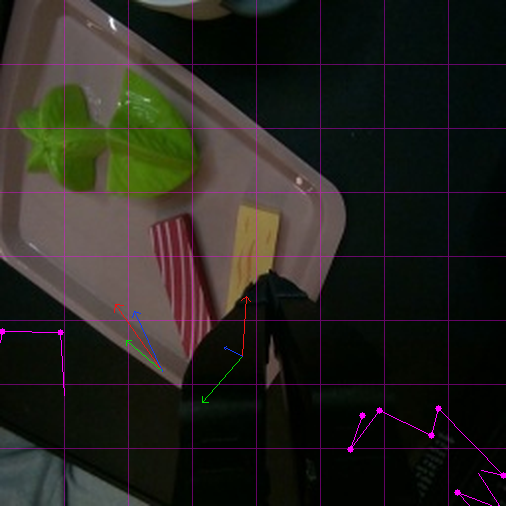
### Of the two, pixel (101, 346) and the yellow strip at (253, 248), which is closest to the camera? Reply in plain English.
The yellow strip at (253, 248) is closer.

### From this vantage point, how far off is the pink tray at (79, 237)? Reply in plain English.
About 0.219 metres from the camera.

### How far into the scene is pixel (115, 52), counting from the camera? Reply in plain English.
Its depth is about 0.186 metres.

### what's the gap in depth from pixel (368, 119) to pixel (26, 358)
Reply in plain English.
Roughly 0.077 metres.

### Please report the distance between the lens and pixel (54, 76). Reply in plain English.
0.191 metres or so.

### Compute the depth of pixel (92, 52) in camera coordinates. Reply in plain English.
Approximately 0.188 metres.

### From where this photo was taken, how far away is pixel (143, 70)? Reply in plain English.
Pixel (143, 70) sits about 0.184 metres away.

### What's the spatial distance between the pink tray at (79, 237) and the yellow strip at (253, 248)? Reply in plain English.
About 0.127 metres.

